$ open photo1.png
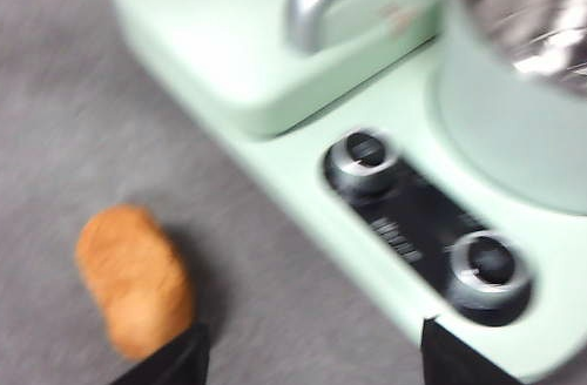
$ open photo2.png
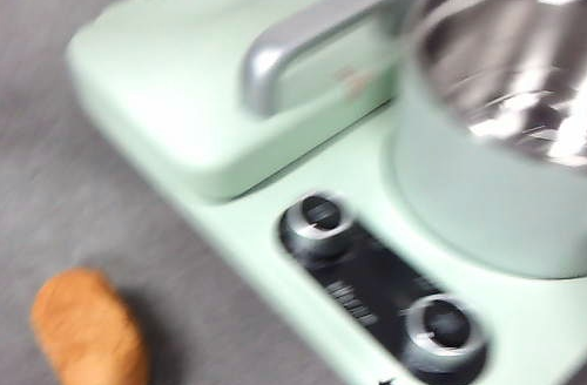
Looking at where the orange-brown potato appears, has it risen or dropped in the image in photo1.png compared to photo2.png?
risen

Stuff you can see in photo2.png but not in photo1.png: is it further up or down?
up

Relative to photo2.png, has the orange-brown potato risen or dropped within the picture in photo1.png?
risen

